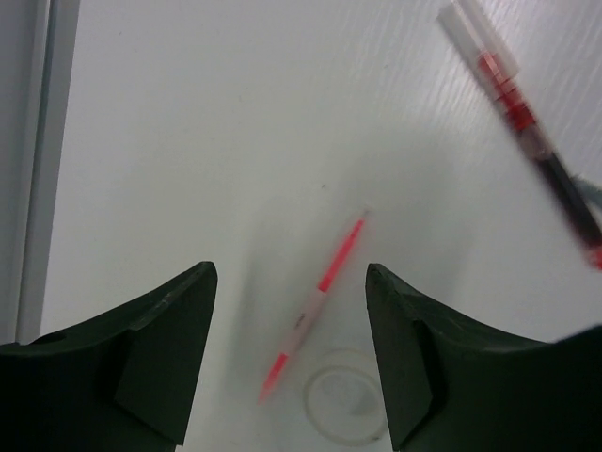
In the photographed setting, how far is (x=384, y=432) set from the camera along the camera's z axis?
21.8 cm

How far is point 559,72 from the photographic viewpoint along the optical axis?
15.9 cm

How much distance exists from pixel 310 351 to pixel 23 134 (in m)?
0.28

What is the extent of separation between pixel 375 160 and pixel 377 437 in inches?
6.45

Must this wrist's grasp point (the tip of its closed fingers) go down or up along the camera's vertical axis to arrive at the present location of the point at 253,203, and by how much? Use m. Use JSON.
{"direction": "up", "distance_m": 0.032}

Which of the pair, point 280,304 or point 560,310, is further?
point 280,304

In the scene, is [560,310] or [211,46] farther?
[211,46]

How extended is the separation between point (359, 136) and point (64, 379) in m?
0.16

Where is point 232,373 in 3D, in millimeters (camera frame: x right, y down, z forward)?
(-47, 94, 243)

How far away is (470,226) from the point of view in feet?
0.60

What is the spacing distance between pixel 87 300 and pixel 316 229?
0.19 metres

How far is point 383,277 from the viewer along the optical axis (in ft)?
0.41

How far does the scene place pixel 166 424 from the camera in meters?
0.10

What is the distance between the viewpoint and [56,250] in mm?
270

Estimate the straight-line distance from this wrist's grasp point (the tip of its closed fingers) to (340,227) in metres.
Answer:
0.06

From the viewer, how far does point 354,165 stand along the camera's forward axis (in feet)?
0.63

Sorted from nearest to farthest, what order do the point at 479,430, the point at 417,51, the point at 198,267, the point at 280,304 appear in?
the point at 479,430
the point at 198,267
the point at 417,51
the point at 280,304

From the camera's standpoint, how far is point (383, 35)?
17.7cm

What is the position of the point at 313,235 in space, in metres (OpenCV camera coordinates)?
(0.006, 0.003, 0.207)

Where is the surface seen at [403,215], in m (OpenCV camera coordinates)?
(0.052, -0.008, 0.190)

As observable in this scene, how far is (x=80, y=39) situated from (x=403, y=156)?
213 millimetres

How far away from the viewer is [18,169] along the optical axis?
0.958 ft

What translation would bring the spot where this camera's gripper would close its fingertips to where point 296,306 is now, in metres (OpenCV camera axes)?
(0.002, 0.029, 0.070)

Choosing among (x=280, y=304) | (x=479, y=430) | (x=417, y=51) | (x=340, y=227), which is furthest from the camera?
(x=280, y=304)

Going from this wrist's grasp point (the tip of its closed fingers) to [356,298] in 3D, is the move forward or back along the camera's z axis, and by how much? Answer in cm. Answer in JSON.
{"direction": "forward", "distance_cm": 5.8}

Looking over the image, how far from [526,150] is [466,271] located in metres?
0.06

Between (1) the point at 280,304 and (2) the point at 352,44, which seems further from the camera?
(1) the point at 280,304
